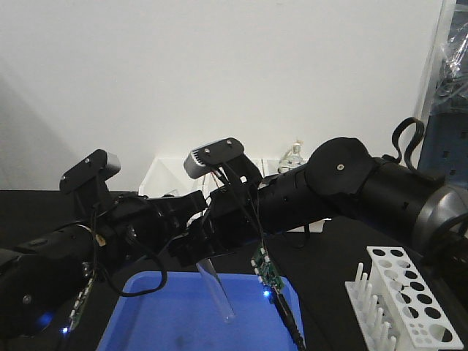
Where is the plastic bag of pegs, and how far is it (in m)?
(450, 98), 0.872 m
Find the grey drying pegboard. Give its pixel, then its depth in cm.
(447, 119), 96.5 cm
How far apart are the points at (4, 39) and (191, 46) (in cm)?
47.8
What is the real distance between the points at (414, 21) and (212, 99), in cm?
54.4
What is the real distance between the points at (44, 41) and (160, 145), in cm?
39.6
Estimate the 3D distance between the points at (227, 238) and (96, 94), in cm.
76.7
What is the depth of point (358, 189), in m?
0.289
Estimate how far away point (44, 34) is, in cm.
92.4
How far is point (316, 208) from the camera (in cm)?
32.7
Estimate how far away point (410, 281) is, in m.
0.618
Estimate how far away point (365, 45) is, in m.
0.925
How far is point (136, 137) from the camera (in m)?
1.026
